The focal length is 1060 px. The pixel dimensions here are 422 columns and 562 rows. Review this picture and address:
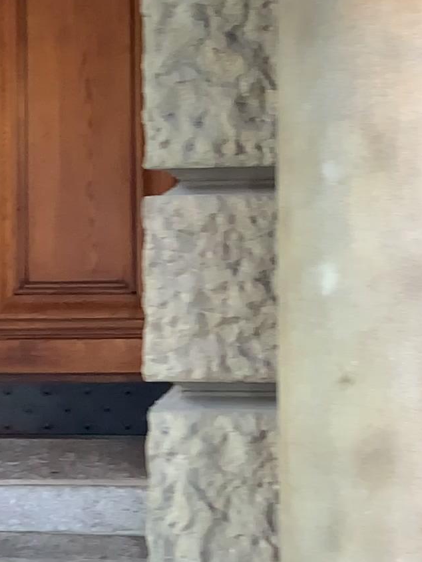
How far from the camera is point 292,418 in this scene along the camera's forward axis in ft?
6.30

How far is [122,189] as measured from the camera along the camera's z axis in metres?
4.22

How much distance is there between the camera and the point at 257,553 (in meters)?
2.58

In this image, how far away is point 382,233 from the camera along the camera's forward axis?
1817mm

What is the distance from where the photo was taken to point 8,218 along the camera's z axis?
432 centimetres

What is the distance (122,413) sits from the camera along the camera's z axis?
4.24 m

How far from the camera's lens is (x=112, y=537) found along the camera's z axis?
3508mm

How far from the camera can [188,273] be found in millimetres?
2532

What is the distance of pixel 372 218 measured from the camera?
182cm
